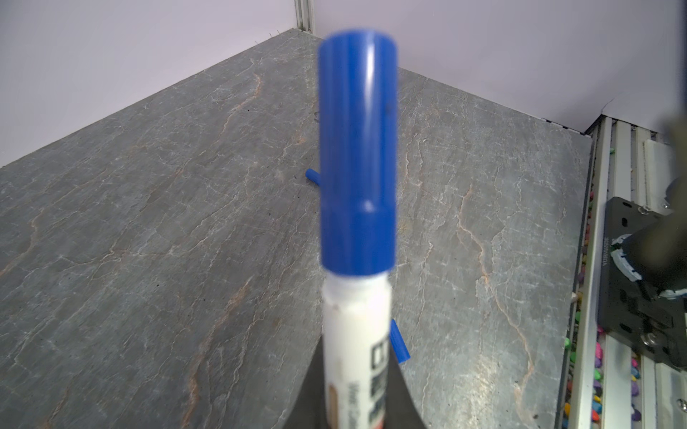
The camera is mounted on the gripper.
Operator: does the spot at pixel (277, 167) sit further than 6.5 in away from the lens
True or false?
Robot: true
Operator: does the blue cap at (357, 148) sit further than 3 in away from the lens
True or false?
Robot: false
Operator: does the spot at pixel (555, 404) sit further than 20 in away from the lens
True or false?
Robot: false
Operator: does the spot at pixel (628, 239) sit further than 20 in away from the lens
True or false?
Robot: false
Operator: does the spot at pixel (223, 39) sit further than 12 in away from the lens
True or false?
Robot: true
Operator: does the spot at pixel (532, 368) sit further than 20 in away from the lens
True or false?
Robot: false
